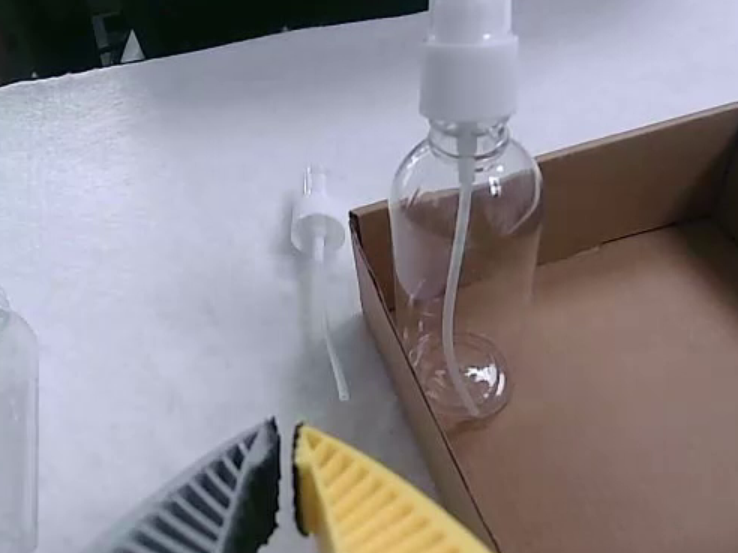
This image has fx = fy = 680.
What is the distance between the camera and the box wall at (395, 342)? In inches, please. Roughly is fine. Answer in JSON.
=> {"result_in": 8}
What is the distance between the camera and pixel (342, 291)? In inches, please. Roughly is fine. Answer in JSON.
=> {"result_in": 11}
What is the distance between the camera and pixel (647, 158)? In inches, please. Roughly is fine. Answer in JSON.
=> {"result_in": 10}
